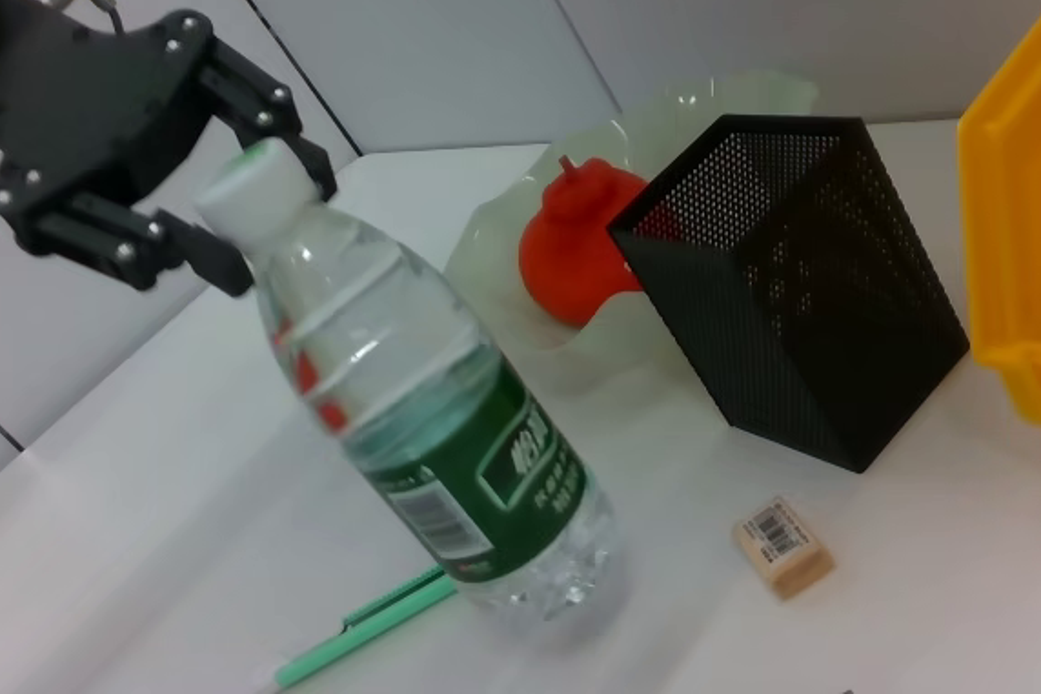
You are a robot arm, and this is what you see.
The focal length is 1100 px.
<question>To move the view from the bottle at (443, 449) over to the eraser at (783, 545), should the frame pan right or left?</question>
<answer>Right</answer>
<question>If the arm must stay on the far side of the bottle at (443, 449) from the eraser at (783, 545), which side of the bottle at (443, 449) should it be on, right or left?</question>
<answer>Left</answer>
